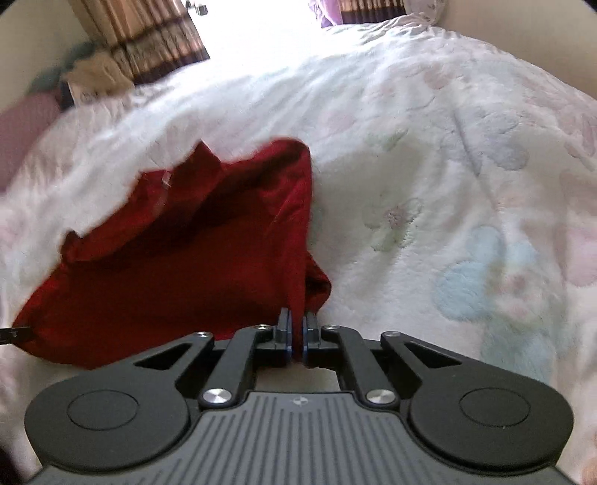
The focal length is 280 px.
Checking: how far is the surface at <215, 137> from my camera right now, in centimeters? 49.3
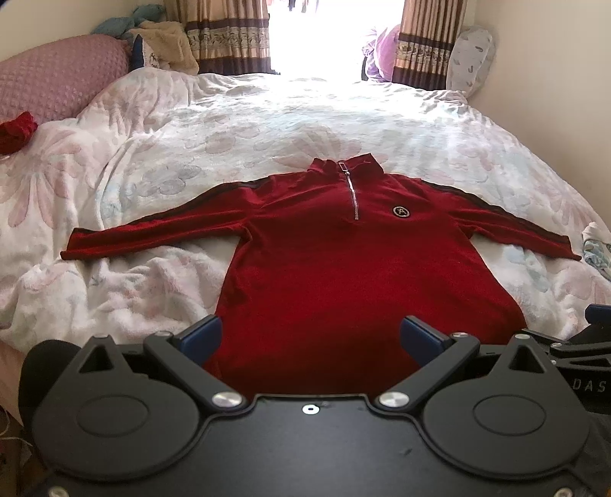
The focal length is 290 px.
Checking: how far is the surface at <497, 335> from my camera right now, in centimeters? 33.1
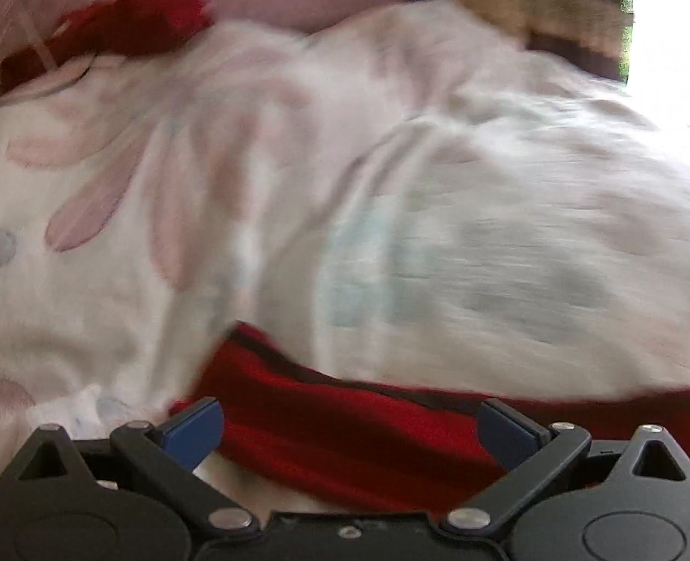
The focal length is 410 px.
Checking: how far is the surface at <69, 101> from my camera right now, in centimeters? 33.9
